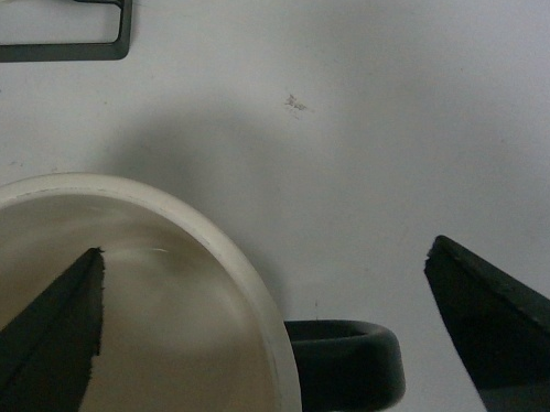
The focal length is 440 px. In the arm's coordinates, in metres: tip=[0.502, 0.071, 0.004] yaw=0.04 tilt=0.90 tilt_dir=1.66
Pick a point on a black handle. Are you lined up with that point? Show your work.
Black handle: at (343, 362)
Where the gripper would land if lowered vertically: (245, 251)
Offset right in the picture: about 0.022 m
Offset up in the picture: about -0.024 m
Picture right, in the arm's axes = (cos(yaw), sin(yaw)) = (cos(0.04), sin(0.04)) = (0.999, 0.040)
Picture up, in the arm's axes = (-sin(yaw), cos(yaw)) = (-0.040, 0.999)
Move = offset right * picture right + offset up * picture up = 0.022 * (0.999, 0.040) + (-0.024) * (-0.040, 0.999) = (0.023, -0.023) m
Goal = tip + move = (0.502, 0.071) + (0.023, -0.023) = (0.525, 0.048) m
Distance to move = sqrt(0.023^2 + (-0.023)^2) = 0.033 m
Lined up (within 0.02 m)? 0.033 >= 0.02, so no
